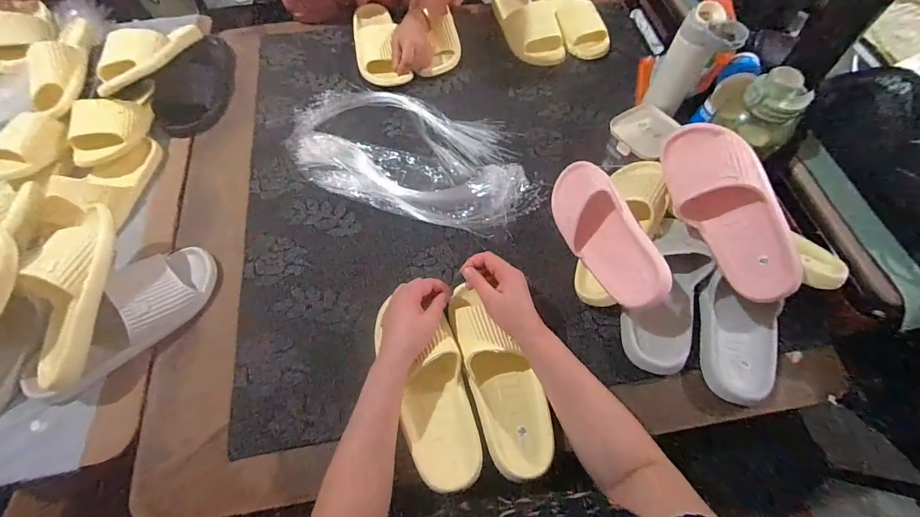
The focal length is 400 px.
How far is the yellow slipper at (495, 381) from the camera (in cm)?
53.5
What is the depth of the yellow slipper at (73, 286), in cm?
52.6
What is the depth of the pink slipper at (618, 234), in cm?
57.9
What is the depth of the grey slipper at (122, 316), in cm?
56.4
